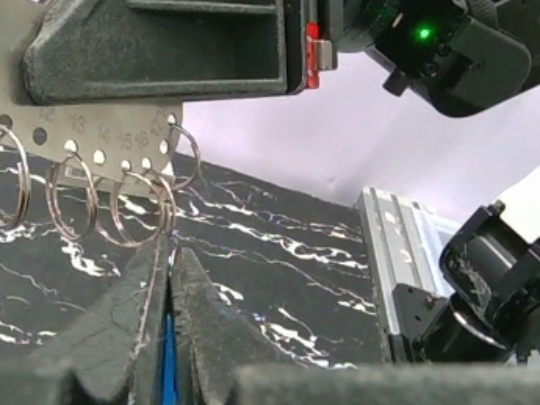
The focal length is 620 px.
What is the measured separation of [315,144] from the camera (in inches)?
30.40

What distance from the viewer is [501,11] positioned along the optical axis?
0.287 metres

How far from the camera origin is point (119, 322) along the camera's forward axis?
93mm

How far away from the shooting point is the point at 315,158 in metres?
0.783

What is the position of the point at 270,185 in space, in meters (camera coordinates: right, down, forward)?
(-0.002, -0.020, 0.728)

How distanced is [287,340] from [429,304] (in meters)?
0.180

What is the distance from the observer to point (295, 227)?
2.194 ft

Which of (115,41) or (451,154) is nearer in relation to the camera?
(115,41)

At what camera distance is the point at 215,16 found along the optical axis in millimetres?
170

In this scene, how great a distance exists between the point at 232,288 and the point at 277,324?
51 mm

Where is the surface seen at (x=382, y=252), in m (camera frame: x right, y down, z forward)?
(0.120, 0.054, 0.694)

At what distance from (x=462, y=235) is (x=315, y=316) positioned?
0.143 metres

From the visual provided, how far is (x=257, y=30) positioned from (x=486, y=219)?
1.159 feet

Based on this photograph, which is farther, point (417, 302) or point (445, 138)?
point (445, 138)

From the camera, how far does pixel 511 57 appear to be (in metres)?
0.289

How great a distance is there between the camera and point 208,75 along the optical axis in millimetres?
171

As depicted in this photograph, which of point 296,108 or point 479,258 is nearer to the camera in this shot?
point 479,258
